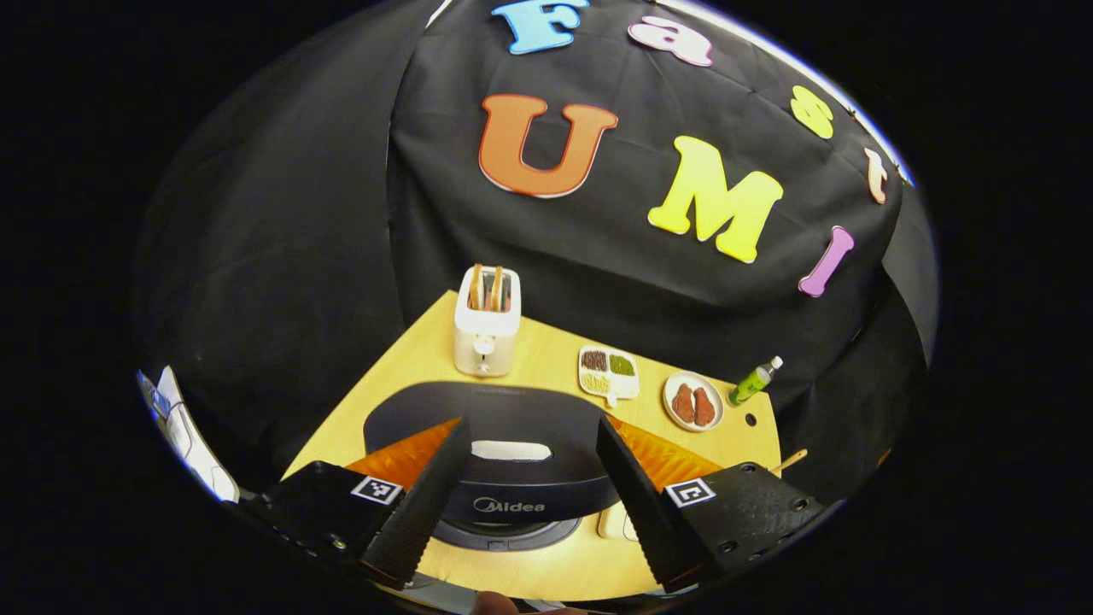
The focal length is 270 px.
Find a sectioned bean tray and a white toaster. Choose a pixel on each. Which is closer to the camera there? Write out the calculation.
Sectioned bean tray: pixel (604, 364), depth ~ 60.1 cm
White toaster: pixel (488, 325), depth ~ 43.7 cm
Depths: 43.7 < 60.1
Closer to the camera: white toaster
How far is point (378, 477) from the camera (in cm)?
7.2
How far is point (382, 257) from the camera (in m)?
0.713
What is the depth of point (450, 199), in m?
0.630
